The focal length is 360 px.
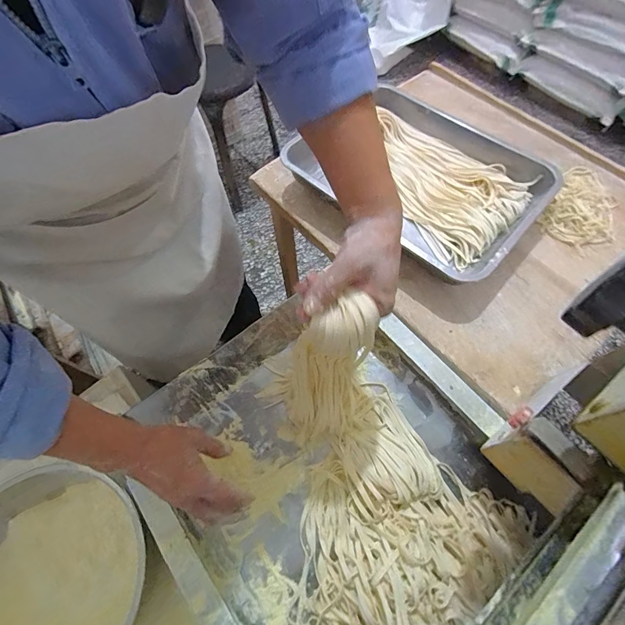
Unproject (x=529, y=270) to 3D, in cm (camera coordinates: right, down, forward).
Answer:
(34.8, -6.8, 57.2)

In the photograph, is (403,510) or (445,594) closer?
(445,594)

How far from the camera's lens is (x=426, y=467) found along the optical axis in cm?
47.5

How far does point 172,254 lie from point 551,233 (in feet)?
2.103

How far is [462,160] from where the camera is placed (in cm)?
64.4

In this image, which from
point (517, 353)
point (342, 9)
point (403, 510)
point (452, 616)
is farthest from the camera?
point (517, 353)

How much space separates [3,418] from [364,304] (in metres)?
0.299

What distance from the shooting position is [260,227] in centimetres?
143.7

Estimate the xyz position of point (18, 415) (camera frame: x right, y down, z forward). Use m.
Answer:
(-0.231, 0.081, 0.280)

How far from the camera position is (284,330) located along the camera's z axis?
0.571 metres

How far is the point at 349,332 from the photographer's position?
310 mm

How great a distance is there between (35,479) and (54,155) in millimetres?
484

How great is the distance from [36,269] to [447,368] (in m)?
0.563

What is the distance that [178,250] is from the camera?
1.964 ft

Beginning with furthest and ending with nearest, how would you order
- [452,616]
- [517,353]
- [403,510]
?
[517,353] → [403,510] → [452,616]

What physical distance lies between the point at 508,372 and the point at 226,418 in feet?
1.342

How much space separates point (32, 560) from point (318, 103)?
0.666 meters

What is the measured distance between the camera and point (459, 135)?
0.651m

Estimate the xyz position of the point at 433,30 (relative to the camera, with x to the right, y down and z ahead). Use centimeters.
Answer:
(59.8, -140.1, 176.9)

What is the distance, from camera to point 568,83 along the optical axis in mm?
1577

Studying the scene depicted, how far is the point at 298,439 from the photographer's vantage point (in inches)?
20.00

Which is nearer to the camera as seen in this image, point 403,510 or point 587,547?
point 587,547
